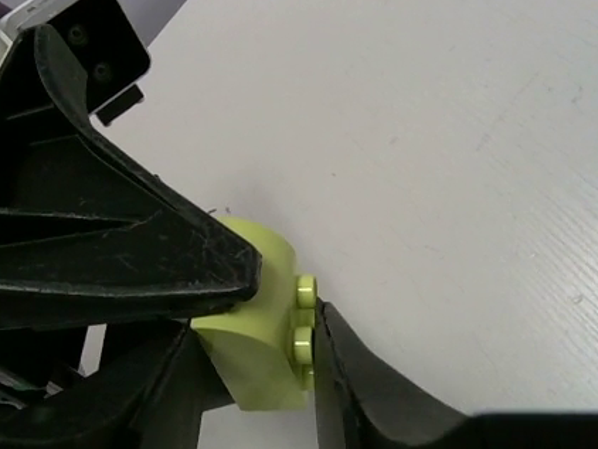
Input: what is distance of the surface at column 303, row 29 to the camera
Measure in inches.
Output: 19.7 inches
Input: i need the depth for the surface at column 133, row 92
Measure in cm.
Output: 24.8 centimetres
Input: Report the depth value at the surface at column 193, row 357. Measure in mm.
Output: 113 millimetres
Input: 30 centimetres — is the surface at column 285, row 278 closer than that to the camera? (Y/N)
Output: Y
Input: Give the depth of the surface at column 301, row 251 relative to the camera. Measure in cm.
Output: 42.5 centimetres
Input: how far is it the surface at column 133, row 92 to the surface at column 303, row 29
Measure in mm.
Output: 287 millimetres
